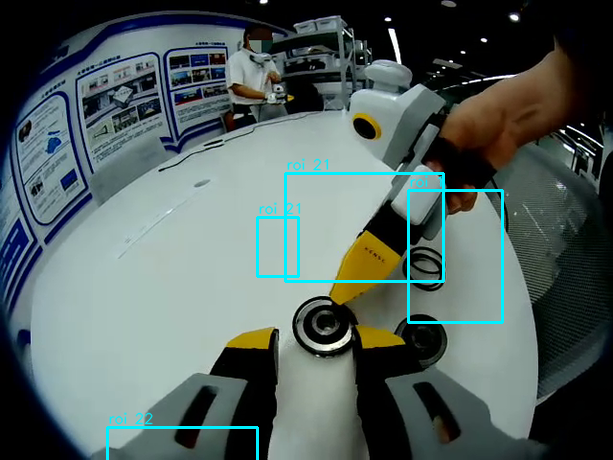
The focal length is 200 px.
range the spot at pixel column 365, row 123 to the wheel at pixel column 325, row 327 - 16 cm
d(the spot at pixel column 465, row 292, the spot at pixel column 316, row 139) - 60 cm
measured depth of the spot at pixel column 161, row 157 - 76 cm
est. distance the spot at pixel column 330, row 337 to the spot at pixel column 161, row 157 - 110 cm
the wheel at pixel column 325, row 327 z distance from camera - 13 cm
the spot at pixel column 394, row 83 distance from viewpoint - 11 cm
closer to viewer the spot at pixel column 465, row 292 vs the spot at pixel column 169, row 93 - The spot at pixel column 465, row 292
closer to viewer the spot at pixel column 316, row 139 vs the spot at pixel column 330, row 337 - The spot at pixel column 330, row 337
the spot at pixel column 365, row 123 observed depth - 14 cm
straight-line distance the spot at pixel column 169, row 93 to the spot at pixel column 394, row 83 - 241 cm
